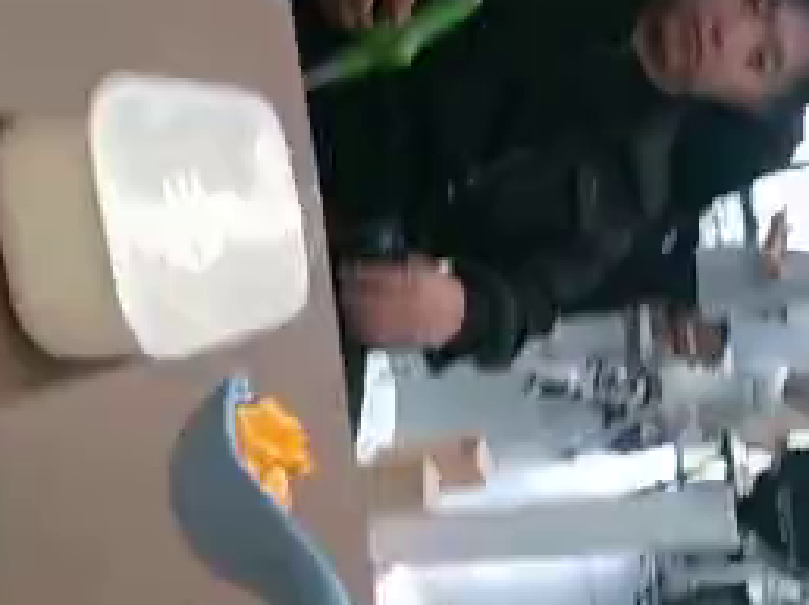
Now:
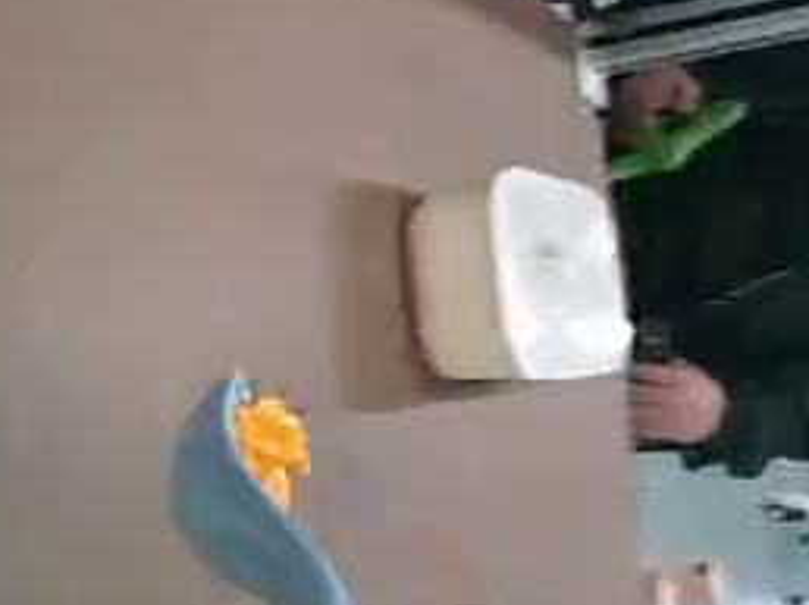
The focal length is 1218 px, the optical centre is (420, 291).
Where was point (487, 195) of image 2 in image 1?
[89, 117]
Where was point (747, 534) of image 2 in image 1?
[518, 396]
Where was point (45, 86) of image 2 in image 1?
out of view
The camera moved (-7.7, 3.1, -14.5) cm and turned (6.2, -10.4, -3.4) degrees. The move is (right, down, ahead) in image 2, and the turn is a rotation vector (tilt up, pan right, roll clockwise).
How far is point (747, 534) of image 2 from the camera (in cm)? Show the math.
Same point in image 1: (518, 396)
Lens distortion: small
With the camera's turn undone = (518, 396) rotated by (-6.2, 10.4, 3.4) degrees = (739, 549)
Shift in y = 549 - 534 = 15 px
Pixels from centre = 549 - 291 = 258 px
Depth = (focal length · move down - pixels from centre · move ahead) / shift = (1218 · 3.1 - 258 · (-14.5)) / 15 = (3775.8 - (-3741)) / 15 = 7516.8 / 15 = 501.1 cm
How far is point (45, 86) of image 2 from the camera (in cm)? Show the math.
Same point in image 1: out of view, so can't triangulate
Estimated depth ≈ 43.8 cm
